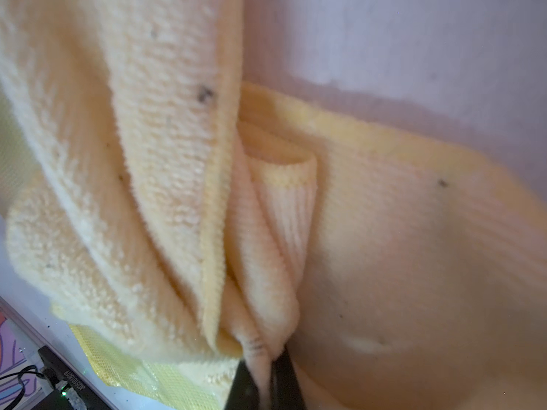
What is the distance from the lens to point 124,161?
0.060m

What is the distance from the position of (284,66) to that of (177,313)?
6.9 cm

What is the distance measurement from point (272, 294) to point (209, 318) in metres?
0.020

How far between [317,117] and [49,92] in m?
0.058

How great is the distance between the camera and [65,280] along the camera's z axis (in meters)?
0.072

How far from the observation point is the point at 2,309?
0.472m

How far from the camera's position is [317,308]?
0.085 m

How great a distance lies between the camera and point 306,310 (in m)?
0.088

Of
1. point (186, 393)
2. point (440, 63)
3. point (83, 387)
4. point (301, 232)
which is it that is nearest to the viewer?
point (440, 63)

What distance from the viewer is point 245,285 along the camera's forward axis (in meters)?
0.072

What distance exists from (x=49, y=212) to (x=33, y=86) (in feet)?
0.111

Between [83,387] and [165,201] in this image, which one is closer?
[165,201]

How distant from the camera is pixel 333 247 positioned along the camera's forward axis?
0.237 ft

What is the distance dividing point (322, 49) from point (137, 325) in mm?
84

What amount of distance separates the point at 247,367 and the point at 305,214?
0.152 ft

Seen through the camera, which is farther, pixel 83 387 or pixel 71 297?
pixel 83 387

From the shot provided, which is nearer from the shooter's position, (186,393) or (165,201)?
(165,201)

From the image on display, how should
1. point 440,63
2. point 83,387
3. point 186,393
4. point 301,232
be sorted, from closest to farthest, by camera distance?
1. point 440,63
2. point 301,232
3. point 186,393
4. point 83,387

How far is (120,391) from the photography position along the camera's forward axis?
0.259m

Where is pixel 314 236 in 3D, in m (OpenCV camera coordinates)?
(0.012, 0.009, 0.074)

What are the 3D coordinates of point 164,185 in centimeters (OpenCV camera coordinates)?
(-2.5, -0.4, 5.6)

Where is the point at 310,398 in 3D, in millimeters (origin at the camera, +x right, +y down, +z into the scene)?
(13, 65, 87)

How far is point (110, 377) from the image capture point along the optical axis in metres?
0.246
